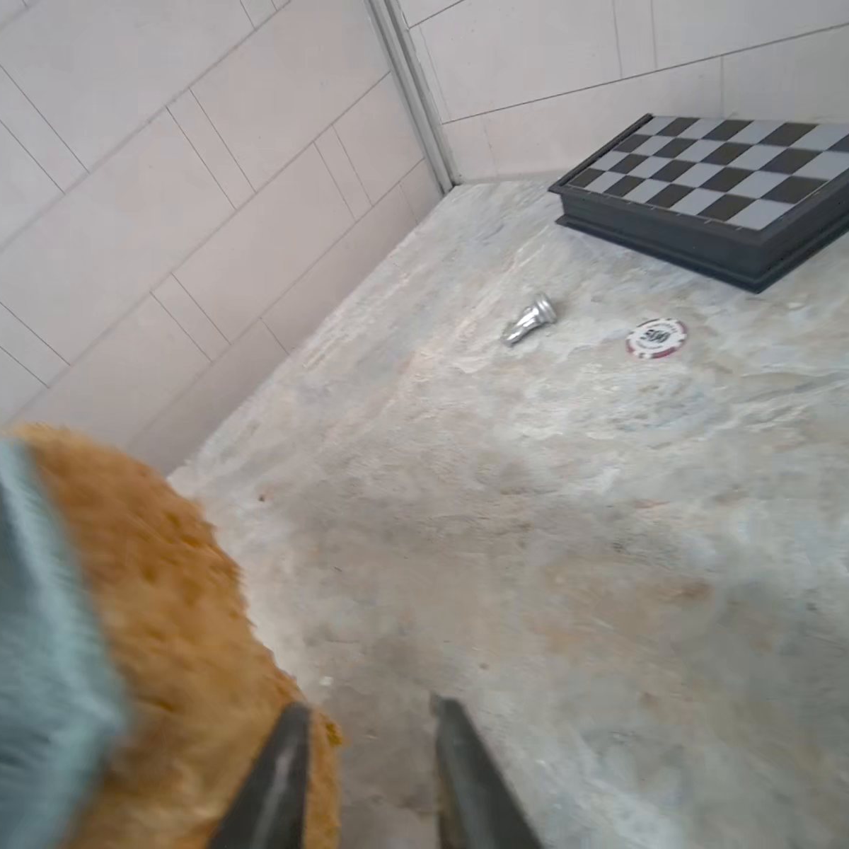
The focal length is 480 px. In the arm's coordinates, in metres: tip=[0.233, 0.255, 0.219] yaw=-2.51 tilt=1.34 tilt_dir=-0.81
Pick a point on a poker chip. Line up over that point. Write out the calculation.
Poker chip: at (658, 337)
Spot straight below the gripper: below the image
Offset right in the image ≈ 0.169 m
Offset up in the image ≈ 0.297 m
Image right, in the arm's axes = (cos(yaw), sin(yaw)) = (cos(-2.51), sin(-2.51)) = (-0.807, -0.590)
Image up, in the arm's axes = (-sin(yaw), cos(yaw)) = (0.590, -0.807)
Move = offset right * image right + offset up * image up = 0.169 * (-0.807, -0.590) + 0.297 * (0.590, -0.807) = (0.039, -0.339) m
New position = tip + move = (0.233, 0.255) + (0.039, -0.339) = (0.272, -0.084) m
Distance to move = sqrt(0.039^2 + (-0.339)^2) = 0.341 m
Lined up before the move (within 0.02 m)? 0.341 >= 0.02, so no
